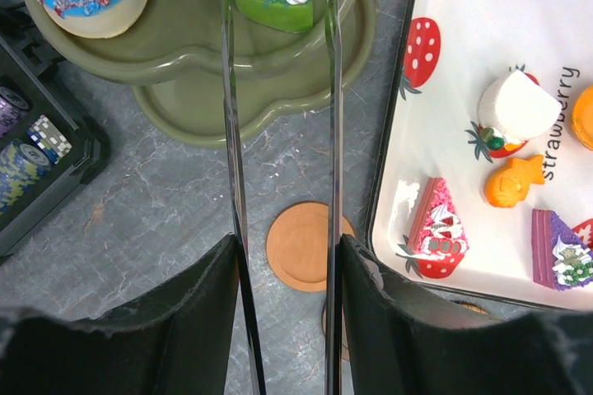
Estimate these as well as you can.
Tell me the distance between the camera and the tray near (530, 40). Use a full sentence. In this image, the depth of the tray near (530, 40) is roughly 33.5 centimeters.
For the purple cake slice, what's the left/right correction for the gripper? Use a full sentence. The lateral move that lines the hand up with the purple cake slice is 23.9 centimeters to the right.
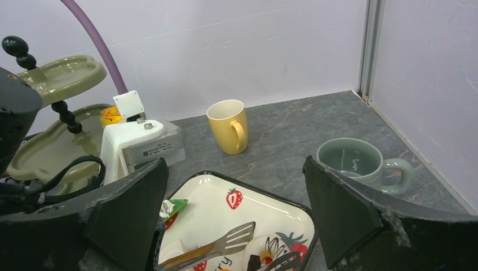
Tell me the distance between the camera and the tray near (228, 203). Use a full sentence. In this image, the depth of the tray near (228, 203) is roughly 43.2 centimeters.
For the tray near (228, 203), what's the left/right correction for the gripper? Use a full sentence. The lateral move that lines the hand up with the tray near (228, 203) is 1.6 centimeters to the left.
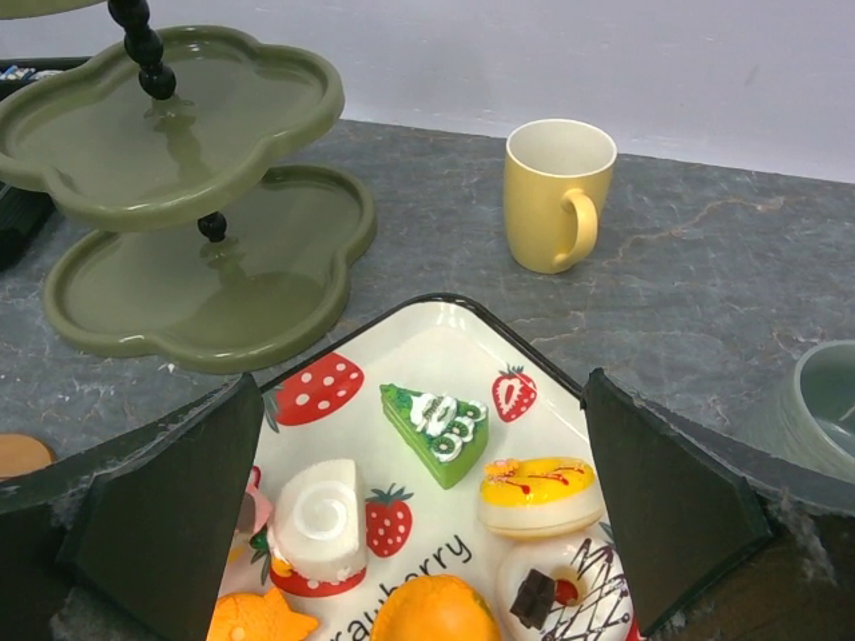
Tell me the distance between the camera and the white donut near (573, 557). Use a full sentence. In this image, the depth of the white donut near (573, 557) is roughly 29.0 centimeters.
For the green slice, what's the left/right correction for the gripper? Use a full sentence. The lateral move that lines the hand up with the green slice is 1.3 centimeters to the right.
